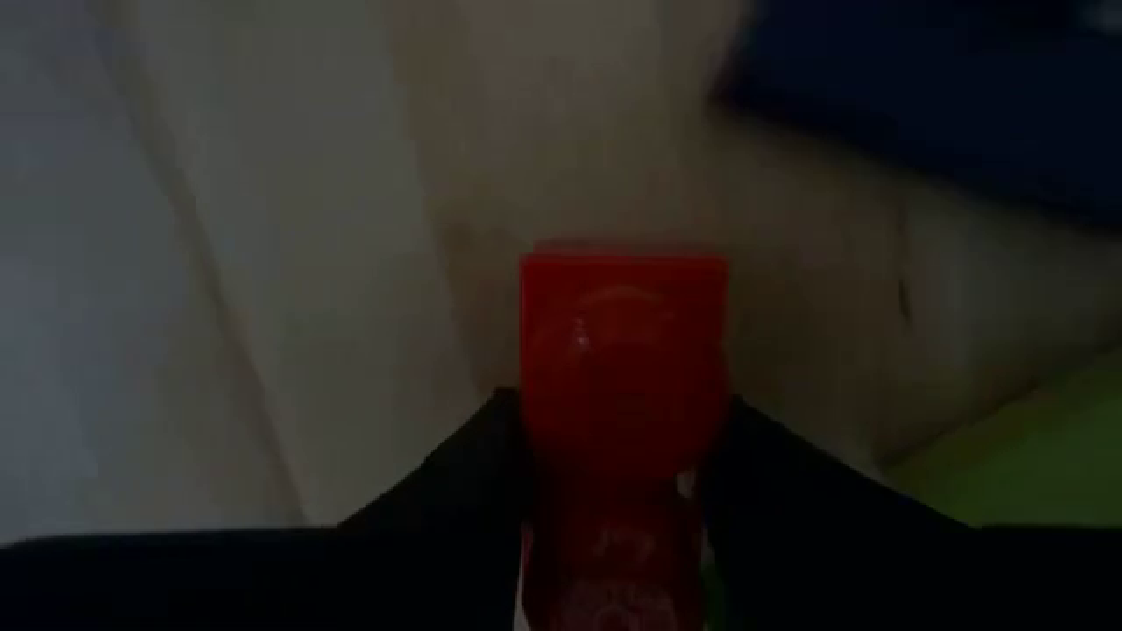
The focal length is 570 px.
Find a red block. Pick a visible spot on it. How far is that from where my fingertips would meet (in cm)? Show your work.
Where the fingertips would meet: pixel (617, 419), depth: about 11.0 cm
Red block: pixel (623, 395), depth: about 7.2 cm
Forward = object depth - fingertip depth = 7.2 - 11.0 = -3.8 cm
Right of the fingertips: about -0.3 cm
Down from the fingertips: about -1.0 cm
Total distance = sqrt(forward^2 + right^2 + down^2) = sqrt((-3.8)^2 + (-0.3)^2 + (-1.0)^2) = 3.9 cm
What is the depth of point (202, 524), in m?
0.132
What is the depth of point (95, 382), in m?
0.126
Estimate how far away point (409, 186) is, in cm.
10.8
